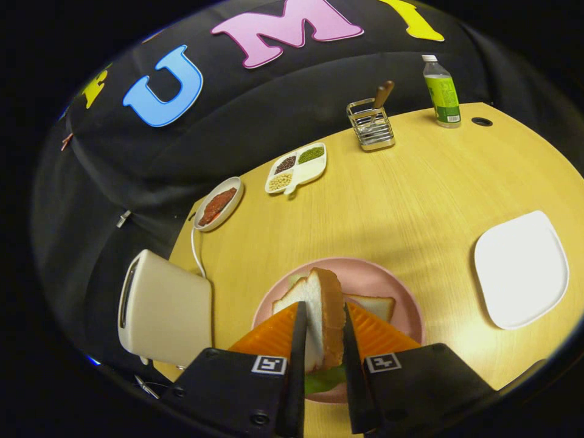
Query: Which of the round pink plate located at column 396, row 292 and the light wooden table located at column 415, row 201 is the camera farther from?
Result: Probably the light wooden table.
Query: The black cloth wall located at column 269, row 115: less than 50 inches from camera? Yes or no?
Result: yes
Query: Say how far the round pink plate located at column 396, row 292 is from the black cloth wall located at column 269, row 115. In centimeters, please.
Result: roughly 58.3 centimeters
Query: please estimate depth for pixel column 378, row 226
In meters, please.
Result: That's 0.245 meters.
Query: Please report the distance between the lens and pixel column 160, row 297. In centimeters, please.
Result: Roughly 22.1 centimeters.
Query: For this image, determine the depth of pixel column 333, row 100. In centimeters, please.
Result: The camera is 46.2 centimeters from pixel column 333, row 100.
